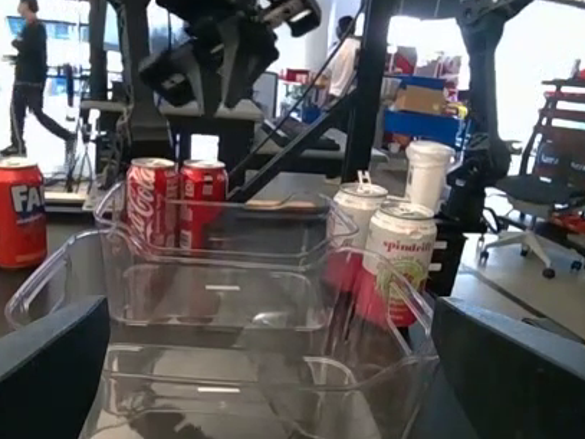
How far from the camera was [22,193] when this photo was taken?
1.641 feet

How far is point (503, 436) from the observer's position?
3.41 inches

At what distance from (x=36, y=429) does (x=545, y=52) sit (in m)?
4.813

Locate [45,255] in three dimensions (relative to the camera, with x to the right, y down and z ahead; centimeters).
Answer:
(-31.0, 4.5, 55.1)

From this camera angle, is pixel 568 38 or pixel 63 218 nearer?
pixel 63 218

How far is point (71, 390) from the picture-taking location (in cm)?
8.1

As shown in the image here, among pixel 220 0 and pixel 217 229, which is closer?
pixel 220 0

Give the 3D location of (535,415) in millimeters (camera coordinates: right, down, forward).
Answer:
(39, 32, 79)

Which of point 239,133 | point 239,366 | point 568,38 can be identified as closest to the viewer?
point 239,366

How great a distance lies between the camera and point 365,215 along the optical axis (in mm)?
531

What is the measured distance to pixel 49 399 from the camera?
74 mm

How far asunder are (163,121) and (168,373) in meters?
0.434

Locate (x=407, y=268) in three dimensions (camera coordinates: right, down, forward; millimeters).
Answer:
(115, 50, 489)

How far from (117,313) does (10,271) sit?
0.177m

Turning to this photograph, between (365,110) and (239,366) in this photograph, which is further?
(365,110)

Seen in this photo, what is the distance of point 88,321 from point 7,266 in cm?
52.3

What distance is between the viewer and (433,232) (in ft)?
1.607

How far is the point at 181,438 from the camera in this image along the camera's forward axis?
304 millimetres

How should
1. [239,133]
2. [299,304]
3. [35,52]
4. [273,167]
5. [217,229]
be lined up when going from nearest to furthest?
[299,304] < [217,229] < [273,167] < [239,133] < [35,52]

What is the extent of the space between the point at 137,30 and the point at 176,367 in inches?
19.98

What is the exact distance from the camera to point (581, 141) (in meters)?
4.104

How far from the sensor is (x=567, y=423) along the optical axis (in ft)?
0.238

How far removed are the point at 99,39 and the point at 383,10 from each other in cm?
65.0
